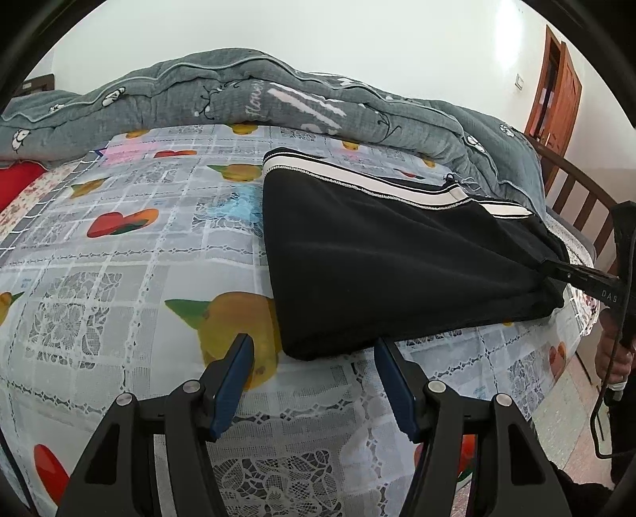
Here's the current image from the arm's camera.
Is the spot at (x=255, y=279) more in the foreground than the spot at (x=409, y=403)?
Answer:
no
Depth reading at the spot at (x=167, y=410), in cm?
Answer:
6
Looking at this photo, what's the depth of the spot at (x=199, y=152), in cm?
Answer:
36
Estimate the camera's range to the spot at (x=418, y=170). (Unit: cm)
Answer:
53
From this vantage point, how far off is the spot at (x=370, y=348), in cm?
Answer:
14
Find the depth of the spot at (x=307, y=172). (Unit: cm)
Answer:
24
